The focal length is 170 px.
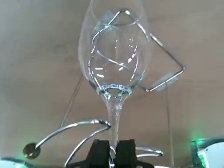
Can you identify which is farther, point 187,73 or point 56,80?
point 56,80

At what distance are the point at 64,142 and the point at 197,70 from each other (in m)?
0.59

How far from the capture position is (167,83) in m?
0.43

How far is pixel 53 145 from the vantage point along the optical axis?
0.75m

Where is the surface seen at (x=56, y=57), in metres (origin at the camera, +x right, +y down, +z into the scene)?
(-0.130, -0.061, 0.424)

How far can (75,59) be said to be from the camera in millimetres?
418

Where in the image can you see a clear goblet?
(115, 42)

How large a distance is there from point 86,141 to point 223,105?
0.51 metres

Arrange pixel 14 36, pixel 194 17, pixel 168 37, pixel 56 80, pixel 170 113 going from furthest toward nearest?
pixel 170 113
pixel 56 80
pixel 14 36
pixel 168 37
pixel 194 17

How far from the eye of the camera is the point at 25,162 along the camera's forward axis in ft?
3.05

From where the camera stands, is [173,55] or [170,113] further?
[170,113]

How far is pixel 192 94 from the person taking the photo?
1.460 feet

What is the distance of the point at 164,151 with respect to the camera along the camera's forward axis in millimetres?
684

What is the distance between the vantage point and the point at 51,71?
45.6 cm

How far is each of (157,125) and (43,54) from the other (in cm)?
40.4

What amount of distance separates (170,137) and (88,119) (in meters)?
0.30

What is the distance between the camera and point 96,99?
1.669 ft

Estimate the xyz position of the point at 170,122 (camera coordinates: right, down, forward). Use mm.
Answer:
(188, 124, 541)
